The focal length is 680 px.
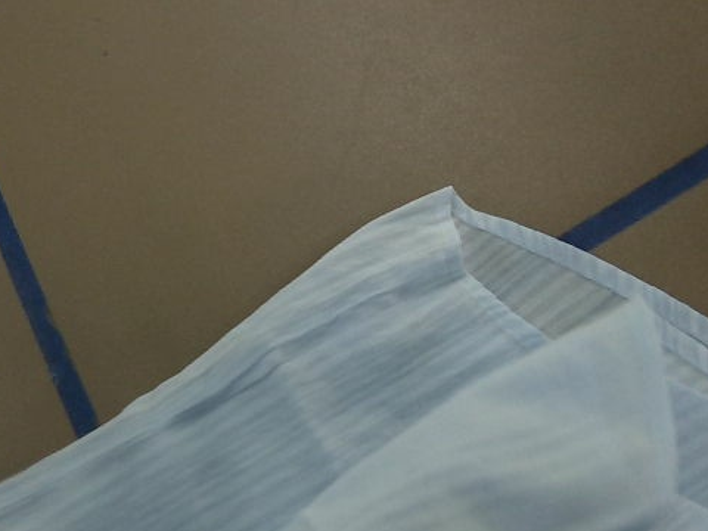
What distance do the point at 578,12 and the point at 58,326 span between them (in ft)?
0.780

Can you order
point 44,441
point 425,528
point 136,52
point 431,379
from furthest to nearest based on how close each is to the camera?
point 136,52 > point 44,441 > point 431,379 > point 425,528

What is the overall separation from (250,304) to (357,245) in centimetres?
4.8

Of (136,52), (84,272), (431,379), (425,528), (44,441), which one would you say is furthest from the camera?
(136,52)

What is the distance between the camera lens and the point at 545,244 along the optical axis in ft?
0.777

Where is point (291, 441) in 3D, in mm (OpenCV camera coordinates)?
(-21, 58, 225)

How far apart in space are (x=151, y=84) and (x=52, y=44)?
0.199 ft

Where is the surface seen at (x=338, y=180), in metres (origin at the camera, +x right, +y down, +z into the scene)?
(-0.006, -0.033, 0.263)

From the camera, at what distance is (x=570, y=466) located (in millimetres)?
200

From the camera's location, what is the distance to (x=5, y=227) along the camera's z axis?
0.927ft

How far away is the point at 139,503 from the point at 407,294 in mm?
114

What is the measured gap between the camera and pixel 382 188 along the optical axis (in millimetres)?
259

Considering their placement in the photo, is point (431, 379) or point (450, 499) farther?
point (431, 379)

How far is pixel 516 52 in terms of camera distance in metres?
0.268

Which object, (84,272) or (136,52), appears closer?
(84,272)

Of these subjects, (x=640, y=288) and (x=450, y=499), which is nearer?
(x=450, y=499)

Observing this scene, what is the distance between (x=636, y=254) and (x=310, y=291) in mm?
111

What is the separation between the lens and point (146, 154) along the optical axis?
283 mm

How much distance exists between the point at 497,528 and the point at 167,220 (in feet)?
0.542

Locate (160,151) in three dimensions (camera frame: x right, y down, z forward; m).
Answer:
(-0.081, -0.048, 0.282)

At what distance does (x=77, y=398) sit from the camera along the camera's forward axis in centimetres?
25.2

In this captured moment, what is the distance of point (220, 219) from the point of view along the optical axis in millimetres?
267

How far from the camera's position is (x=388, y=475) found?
211mm
